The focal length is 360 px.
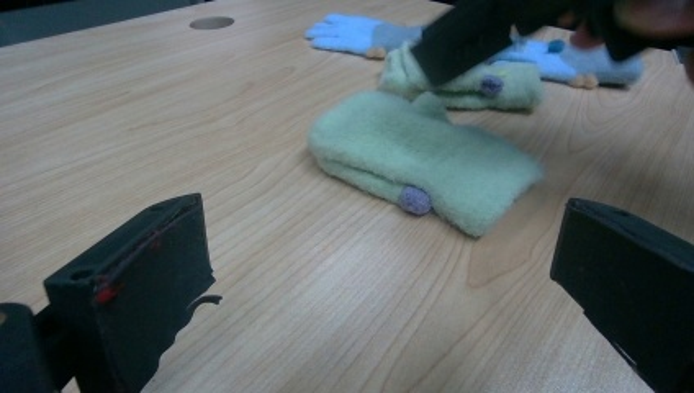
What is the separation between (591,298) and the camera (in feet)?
0.26

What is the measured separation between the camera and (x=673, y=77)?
0.988 ft

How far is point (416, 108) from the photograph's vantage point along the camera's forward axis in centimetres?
20.5

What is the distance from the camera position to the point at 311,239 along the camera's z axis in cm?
16.4

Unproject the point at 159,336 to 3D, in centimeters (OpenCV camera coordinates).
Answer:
(-3.7, 2.8, 7.0)

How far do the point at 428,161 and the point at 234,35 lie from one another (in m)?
0.30

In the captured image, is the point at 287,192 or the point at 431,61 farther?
the point at 287,192

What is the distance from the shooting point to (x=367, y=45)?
1.077 feet

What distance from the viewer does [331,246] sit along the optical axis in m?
0.16

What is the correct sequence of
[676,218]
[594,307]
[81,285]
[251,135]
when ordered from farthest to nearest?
[251,135] → [676,218] → [594,307] → [81,285]

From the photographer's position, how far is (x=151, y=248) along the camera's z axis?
0.07 metres

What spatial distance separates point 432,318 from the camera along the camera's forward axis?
0.14 metres

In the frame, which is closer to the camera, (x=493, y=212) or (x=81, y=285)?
(x=81, y=285)

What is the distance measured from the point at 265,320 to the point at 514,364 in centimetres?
9.0

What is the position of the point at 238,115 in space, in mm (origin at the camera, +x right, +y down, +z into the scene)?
(-76, -57, 249)

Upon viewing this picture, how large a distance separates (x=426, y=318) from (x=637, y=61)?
28.5cm

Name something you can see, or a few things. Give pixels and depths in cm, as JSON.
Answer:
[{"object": "pale green fleece mitten", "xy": [421, 159], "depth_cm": 17.8}]

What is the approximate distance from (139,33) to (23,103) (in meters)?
0.16
